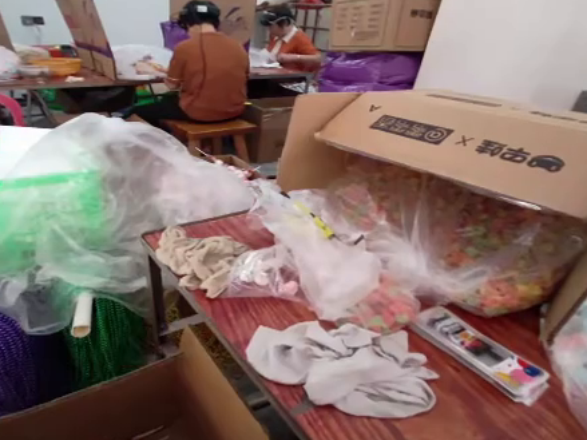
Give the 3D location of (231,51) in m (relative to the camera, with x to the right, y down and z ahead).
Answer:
(-0.284, -1.013, 1.829)

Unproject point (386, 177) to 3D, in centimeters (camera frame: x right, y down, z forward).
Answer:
(16.9, -10.5, 78.5)

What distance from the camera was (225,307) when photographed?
1.924ft

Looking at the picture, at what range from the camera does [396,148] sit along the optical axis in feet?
2.001

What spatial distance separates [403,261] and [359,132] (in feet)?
0.868

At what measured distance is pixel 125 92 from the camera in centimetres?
287.7

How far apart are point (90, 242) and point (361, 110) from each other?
2.220 feet

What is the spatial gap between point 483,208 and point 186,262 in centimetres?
50.0

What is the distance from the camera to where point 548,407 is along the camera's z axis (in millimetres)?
502

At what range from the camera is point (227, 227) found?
0.774m

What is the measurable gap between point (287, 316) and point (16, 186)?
1.996 ft

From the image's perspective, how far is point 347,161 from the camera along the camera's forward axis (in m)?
0.823

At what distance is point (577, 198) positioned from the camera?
0.497m

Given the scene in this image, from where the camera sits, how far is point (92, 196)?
853 millimetres

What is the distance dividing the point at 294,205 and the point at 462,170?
0.225m

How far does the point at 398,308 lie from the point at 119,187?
666 mm

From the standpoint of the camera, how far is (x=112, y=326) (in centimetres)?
90.9

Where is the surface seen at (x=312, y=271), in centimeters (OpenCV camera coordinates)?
(2.2, 8.3, 52.8)
